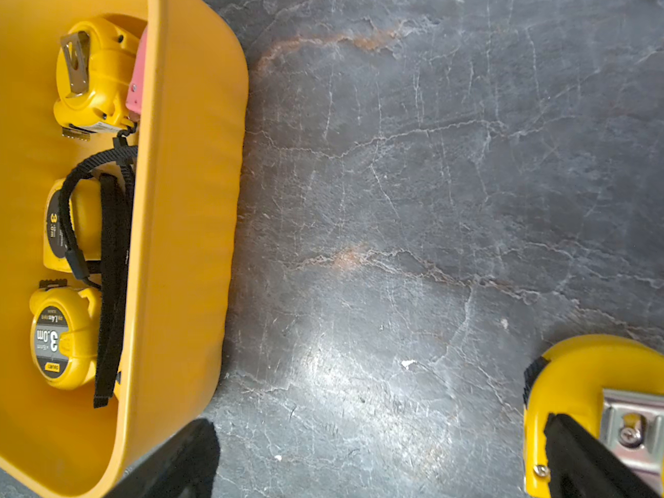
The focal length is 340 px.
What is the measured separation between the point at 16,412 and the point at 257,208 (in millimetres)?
183

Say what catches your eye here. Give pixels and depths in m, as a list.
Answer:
- storage box (190,207): 0.173 m

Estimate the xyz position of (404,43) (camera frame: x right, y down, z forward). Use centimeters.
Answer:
(3.5, -9.1, 16.0)

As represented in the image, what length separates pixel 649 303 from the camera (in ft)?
0.377

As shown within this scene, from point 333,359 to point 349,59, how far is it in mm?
143

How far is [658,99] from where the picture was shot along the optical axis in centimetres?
11.3

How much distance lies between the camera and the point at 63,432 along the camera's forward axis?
0.215 meters

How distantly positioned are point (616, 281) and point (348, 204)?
0.394 feet

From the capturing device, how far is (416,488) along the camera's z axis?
0.160 meters

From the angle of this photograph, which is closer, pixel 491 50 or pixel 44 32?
pixel 491 50

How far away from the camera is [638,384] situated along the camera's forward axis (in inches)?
3.97

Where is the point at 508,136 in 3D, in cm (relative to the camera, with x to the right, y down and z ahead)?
(7.6, -4.5, 13.9)

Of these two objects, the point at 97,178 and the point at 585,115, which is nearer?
the point at 585,115

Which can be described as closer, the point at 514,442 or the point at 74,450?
the point at 514,442

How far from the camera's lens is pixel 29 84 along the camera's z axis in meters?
0.239

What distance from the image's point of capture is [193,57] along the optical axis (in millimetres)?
161

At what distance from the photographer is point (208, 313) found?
19.4 cm

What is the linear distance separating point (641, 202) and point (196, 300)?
0.656ft
